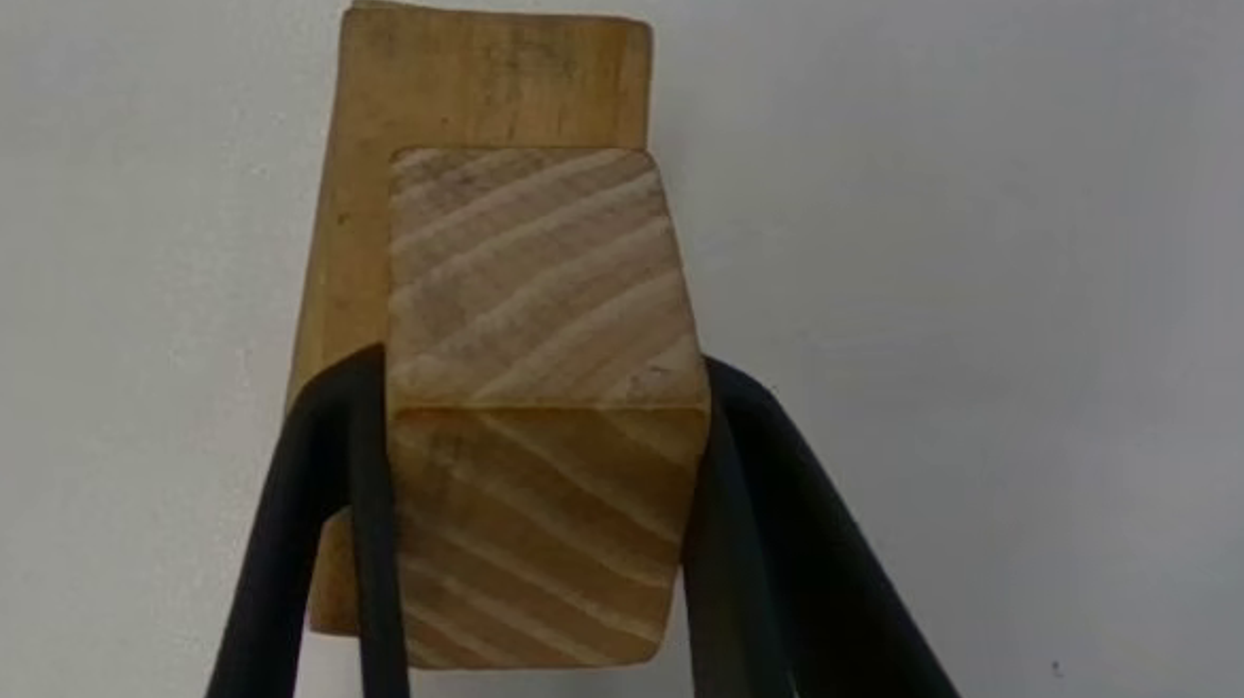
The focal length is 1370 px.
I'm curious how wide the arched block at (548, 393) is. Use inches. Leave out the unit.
1.0
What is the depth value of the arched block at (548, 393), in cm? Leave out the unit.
10.5
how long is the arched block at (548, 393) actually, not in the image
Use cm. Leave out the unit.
4.6
